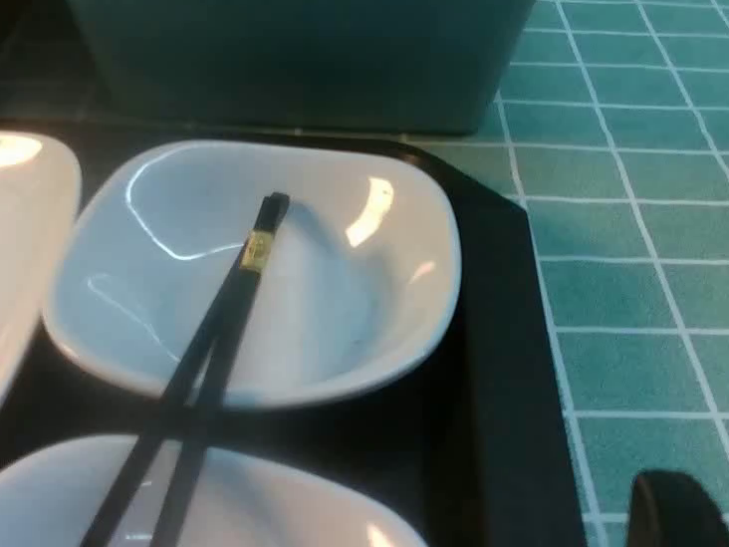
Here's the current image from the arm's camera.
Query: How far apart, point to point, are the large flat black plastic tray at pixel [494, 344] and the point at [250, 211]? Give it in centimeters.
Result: ~11.1 centimeters
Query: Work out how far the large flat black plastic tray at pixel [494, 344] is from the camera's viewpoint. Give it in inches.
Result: ~10.7 inches
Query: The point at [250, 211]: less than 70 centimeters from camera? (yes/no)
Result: Yes
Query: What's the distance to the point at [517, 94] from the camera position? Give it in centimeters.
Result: ~44.1 centimeters
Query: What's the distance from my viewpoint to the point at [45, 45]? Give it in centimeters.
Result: ~45.8 centimeters
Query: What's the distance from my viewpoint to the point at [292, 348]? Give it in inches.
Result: ~11.6 inches
